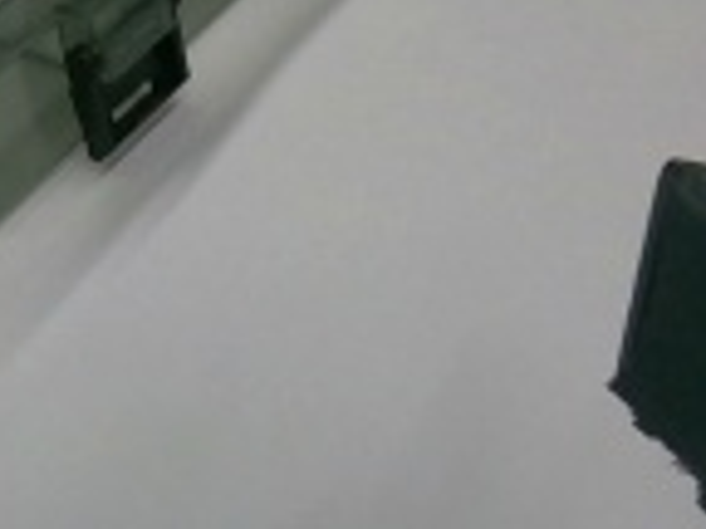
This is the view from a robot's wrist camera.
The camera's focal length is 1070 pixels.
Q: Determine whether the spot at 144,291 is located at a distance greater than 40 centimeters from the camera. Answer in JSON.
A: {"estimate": false}
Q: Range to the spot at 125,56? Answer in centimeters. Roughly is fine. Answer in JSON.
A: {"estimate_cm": 19}
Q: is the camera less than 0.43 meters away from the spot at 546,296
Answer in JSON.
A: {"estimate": true}
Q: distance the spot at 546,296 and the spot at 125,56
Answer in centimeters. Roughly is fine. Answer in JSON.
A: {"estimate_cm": 8}
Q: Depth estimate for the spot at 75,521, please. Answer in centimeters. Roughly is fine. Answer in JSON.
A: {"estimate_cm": 15}
